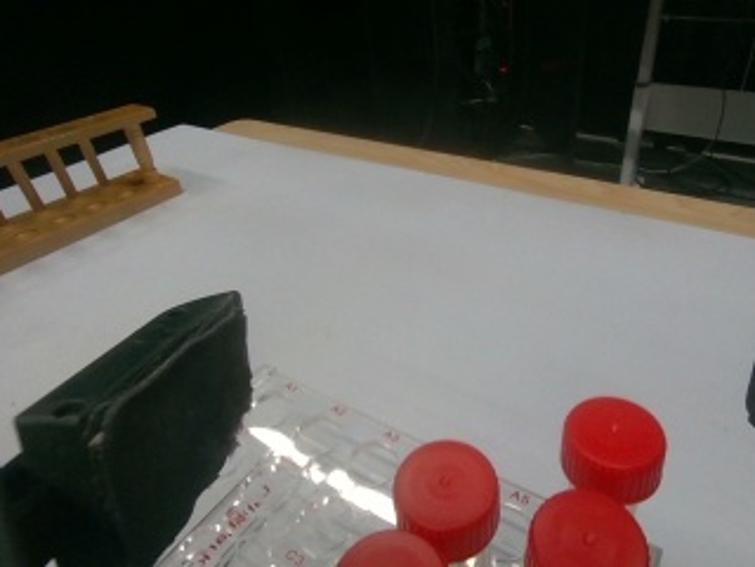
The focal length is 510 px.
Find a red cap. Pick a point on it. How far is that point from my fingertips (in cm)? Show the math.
Where the fingertips would meet: pixel (485, 312), depth ≈ 11.2 cm
Red cap: pixel (447, 504), depth ≈ 9.6 cm
Forward = object depth - fingertip depth = 9.6 - 11.2 = -1.6 cm
Right of the fingertips ≈ -0.8 cm
Down from the fingertips ≈ 3.5 cm
Distance = √(forward² + right² + down²) = √((-1.6)² + (-0.8)² + 3.5²) = 3.9 cm
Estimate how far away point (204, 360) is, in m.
0.075
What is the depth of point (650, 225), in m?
0.427
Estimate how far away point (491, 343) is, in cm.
31.8
